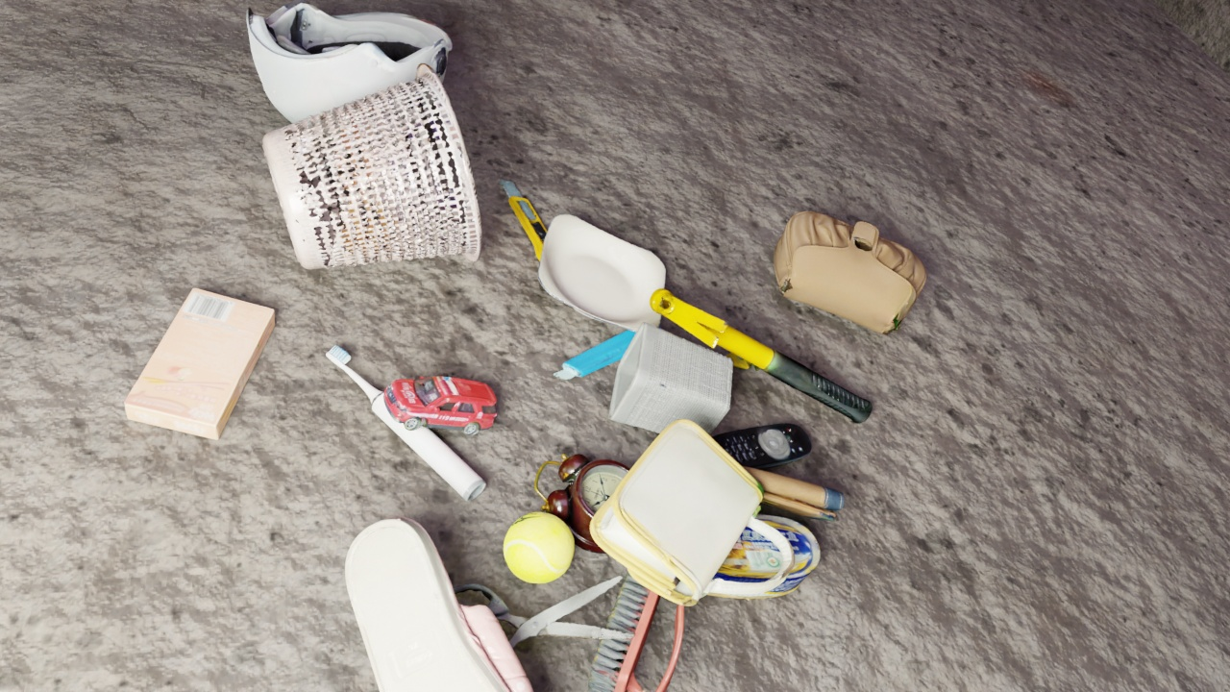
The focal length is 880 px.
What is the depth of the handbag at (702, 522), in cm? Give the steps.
Opposite edges: (632, 465), (772, 595)
Actual size across the line of sight ≈ 18.0 cm
Apparent size = √((772 - 632)² + (595 - 465)²) = 191 px
Distance from the camera = focal length · actual size / apparent size = 880 · 18.0 / 191 = 82.9 cm
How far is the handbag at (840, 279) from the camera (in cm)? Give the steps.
Opposite edges: (778, 242), (918, 294)
Actual size across the line of sight ≈ 20.4 cm
Apparent size = √((918 - 778)² + (294 - 242)²) = 149 px
Distance from the camera = focal length · actual size / apparent size = 880 · 20.4 / 149 = 120.5 cm
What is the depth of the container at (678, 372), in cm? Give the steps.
Opposite edges: (614, 380), (732, 380)
Actual size across the line of sight ≈ 13.2 cm
Apparent size = 732 - 614 = 118 px
Distance from the camera = focal length · actual size / apparent size = 880 · 13.2 / 118 = 98.4 cm
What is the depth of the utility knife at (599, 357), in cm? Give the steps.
Opposite edges: (553, 375), (635, 333)
Actual size across the line of sight ≈ 10.8 cm
Apparent size = √((635 - 553)² + (375 - 333)²) = 92 px
Distance from the camera = focal length · actual size / apparent size = 880 · 10.8 / 92 = 103.3 cm
